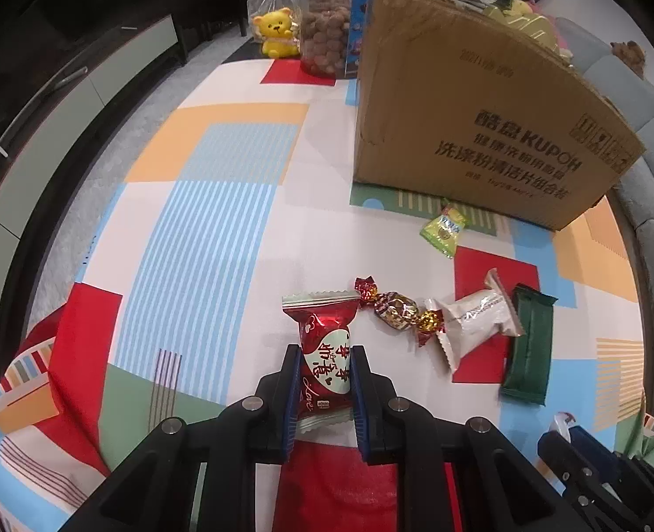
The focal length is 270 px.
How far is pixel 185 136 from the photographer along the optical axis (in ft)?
0.794

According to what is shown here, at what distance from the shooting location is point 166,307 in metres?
0.169

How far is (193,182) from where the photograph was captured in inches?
8.45

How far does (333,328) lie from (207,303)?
104 mm

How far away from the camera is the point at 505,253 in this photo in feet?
0.654

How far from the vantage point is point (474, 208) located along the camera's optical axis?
0.215m

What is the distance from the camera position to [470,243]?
20.0cm

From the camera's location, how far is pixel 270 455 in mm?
59

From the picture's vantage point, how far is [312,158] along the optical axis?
0.228 m

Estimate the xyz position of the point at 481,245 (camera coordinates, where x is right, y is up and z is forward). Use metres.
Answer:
(0.129, 0.019, 0.200)

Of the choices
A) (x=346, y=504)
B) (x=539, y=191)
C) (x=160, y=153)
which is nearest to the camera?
(x=346, y=504)

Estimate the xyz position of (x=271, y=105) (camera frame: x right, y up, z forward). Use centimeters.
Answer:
(-6.2, 18.3, 26.3)

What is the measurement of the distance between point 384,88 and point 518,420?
0.246 meters

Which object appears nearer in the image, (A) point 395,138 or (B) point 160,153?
(A) point 395,138

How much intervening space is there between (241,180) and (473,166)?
7.32 inches

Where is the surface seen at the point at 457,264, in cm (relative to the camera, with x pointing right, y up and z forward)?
(10.1, 0.3, 19.2)

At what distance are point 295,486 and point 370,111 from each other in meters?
0.237

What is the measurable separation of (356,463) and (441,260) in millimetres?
155

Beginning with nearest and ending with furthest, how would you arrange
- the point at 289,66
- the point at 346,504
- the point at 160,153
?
1. the point at 346,504
2. the point at 160,153
3. the point at 289,66

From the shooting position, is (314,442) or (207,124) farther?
(207,124)

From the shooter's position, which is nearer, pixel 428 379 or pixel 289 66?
pixel 428 379

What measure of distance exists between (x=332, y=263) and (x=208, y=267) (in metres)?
0.090

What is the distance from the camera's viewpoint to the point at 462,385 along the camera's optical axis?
0.155 m
